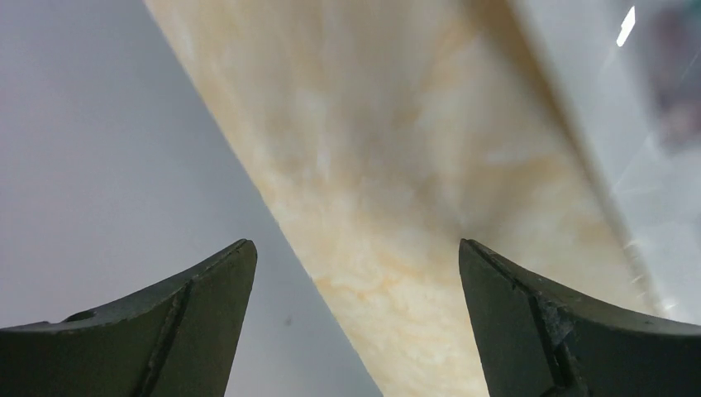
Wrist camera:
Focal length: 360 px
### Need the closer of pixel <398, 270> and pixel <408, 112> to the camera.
pixel <408, 112>

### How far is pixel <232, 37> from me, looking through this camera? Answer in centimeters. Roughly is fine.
about 15 cm

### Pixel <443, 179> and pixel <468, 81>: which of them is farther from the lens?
pixel <443, 179>

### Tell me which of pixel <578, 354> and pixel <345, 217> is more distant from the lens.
pixel <345, 217>

